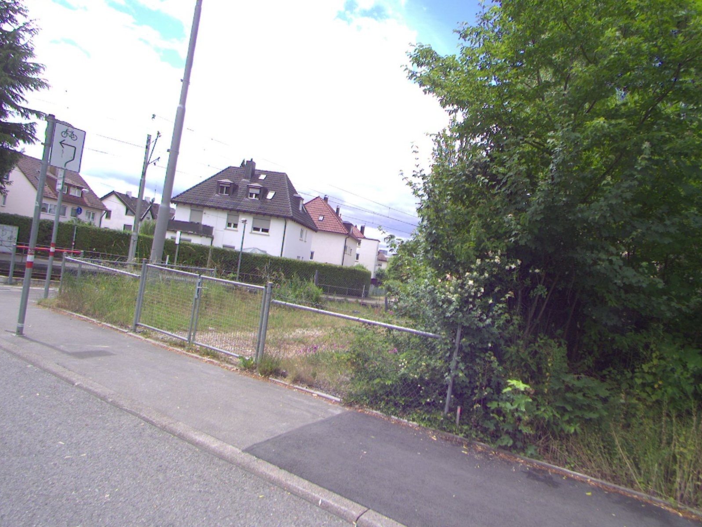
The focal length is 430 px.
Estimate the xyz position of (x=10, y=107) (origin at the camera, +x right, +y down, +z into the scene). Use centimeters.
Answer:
(-1621, -715, 2151)

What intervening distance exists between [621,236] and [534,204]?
3.84 ft

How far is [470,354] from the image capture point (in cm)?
436

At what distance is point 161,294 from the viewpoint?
33.4 feet

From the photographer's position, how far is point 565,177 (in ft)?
12.3

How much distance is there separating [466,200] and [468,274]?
4.24ft

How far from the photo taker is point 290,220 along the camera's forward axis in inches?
1610

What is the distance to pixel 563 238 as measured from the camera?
167 inches

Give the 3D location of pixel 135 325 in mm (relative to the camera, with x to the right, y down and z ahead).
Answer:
(-3608, 1002, 7403)

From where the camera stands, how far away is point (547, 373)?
439cm

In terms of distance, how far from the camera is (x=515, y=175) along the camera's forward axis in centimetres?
395

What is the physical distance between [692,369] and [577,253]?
167cm

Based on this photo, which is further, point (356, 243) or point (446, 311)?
point (356, 243)

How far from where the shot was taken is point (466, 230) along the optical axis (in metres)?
5.44

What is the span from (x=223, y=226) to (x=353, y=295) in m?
15.1

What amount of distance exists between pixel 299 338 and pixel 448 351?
4691 mm

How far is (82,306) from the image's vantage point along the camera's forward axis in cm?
854

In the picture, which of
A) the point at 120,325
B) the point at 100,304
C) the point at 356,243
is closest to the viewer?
the point at 120,325

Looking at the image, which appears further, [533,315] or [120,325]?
[120,325]

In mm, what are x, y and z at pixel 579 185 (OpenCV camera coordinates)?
(2068, -677, 3854)

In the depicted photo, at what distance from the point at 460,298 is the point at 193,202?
137ft

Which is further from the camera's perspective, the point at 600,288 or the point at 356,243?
the point at 356,243

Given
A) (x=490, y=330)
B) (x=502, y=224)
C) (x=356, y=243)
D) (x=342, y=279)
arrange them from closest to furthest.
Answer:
(x=490, y=330) < (x=502, y=224) < (x=342, y=279) < (x=356, y=243)
